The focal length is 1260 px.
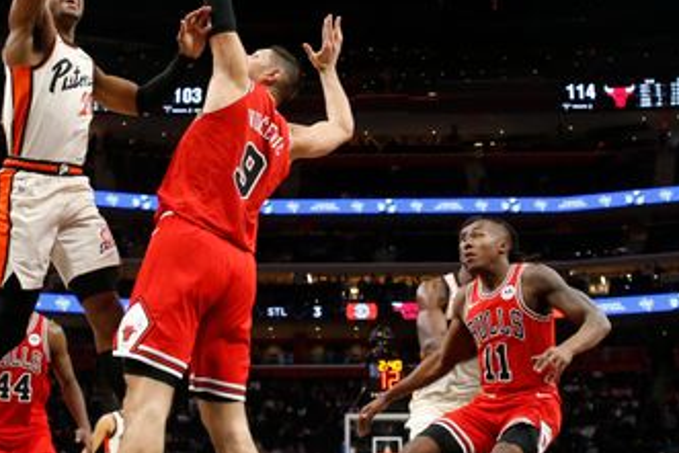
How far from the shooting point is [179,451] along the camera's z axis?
3311 centimetres

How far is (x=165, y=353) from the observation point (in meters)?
4.31

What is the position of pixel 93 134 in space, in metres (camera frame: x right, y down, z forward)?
(-7.22, -2.72, 36.89)

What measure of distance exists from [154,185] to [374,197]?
21.6ft

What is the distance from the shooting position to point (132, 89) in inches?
217

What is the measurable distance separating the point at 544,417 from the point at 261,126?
2286mm

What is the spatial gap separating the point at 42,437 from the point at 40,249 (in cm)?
317

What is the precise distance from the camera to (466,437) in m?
6.30

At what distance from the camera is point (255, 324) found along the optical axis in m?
36.3

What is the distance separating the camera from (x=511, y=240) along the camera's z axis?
647 cm

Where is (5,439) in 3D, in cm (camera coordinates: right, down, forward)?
(-204, 130, 784)

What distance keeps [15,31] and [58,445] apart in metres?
27.7

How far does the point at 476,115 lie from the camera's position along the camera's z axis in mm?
38571

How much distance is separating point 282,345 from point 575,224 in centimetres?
966

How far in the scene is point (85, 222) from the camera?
17.6ft

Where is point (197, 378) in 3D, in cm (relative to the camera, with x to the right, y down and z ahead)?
(-52, 55, 465)

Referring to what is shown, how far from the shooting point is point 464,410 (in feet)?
21.0
